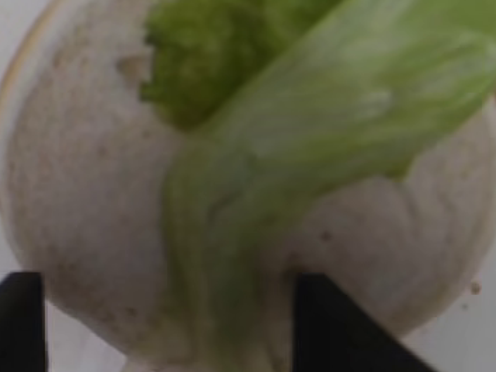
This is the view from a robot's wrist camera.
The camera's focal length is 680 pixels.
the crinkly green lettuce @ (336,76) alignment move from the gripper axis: 23 millimetres right / 47 millimetres up
